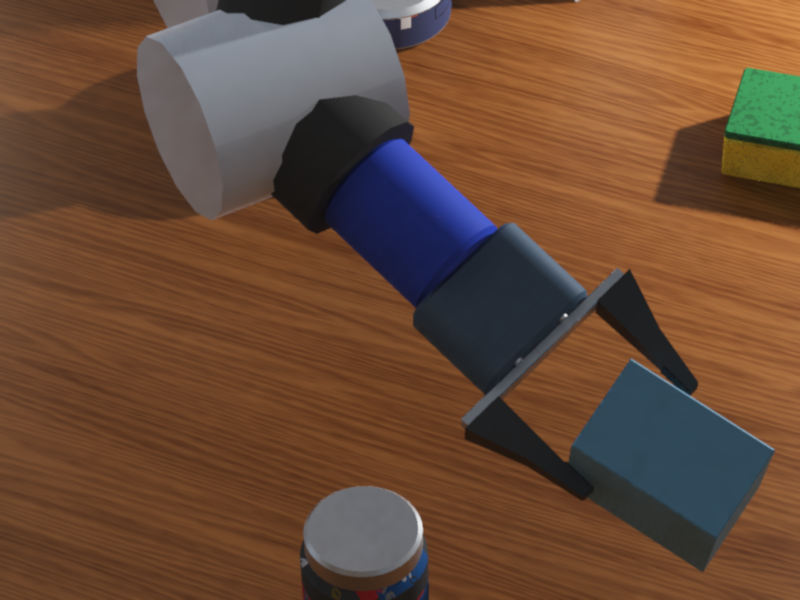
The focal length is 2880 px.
### need distance the block at (668, 464) to the jar at (364, 548)
Use feet.
0.5

### does the jar at (364, 548) exceed 2 feet in distance from the camera
Return a boolean.
True

### Can you estimate how far point (758, 484) is from point (670, 298) in feet?
0.8

### Estimate the depth separation of point (7, 74) relative to point (487, 313). Use feet.
1.3

### Estimate how far from the lens the block at (668, 464) is. Use feet.
4.8

### Between point (419, 578) and point (707, 378), which is at greater depth?
point (707, 378)

### Determine the distance from point (419, 578) to point (487, 313). Use feet.
0.5

